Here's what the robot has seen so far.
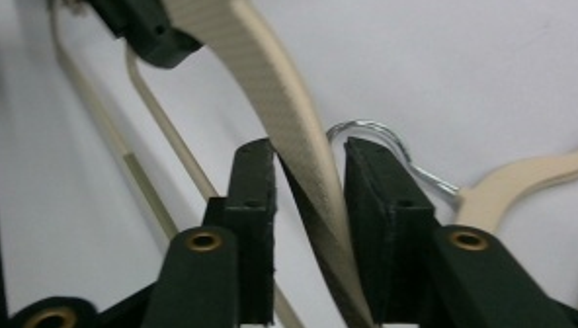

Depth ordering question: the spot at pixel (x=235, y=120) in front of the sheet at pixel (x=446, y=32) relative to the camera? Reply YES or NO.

YES

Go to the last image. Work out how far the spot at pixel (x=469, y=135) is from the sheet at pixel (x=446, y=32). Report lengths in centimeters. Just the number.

10.7

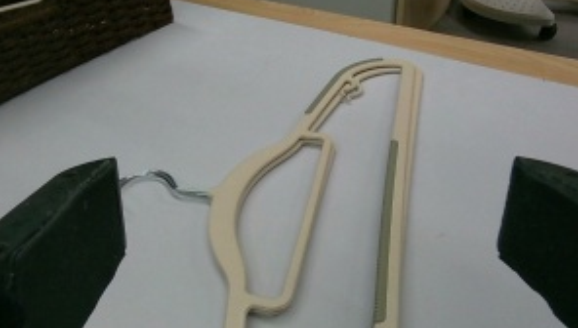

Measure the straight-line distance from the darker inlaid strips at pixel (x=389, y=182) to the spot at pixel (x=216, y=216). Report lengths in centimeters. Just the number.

12.0

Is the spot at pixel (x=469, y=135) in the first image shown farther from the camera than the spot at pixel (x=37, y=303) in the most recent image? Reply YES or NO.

YES

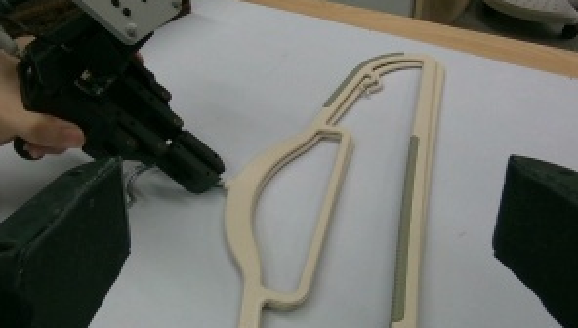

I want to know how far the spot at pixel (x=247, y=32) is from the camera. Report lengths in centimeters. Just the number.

49.5

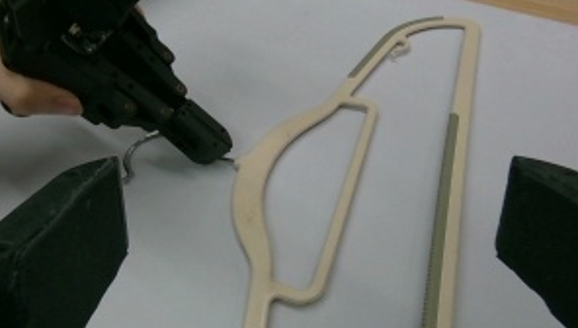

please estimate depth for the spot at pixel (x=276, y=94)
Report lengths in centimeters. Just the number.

31.4

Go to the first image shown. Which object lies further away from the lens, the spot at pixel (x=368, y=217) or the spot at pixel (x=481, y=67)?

spot at pixel (x=481, y=67)

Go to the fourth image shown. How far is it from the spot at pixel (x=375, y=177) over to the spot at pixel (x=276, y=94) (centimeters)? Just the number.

10.5

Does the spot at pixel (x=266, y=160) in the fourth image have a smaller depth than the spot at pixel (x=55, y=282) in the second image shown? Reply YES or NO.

NO

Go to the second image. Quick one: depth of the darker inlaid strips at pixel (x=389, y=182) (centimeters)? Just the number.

29.3

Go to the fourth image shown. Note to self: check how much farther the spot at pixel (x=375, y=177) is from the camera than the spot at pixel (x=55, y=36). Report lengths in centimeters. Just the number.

4.8

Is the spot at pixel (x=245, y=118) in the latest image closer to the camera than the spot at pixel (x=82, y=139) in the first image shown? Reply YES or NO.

NO

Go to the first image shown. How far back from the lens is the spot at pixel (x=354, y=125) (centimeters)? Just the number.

26.1

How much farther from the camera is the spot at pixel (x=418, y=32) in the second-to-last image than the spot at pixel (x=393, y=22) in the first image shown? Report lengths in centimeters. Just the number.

17.5

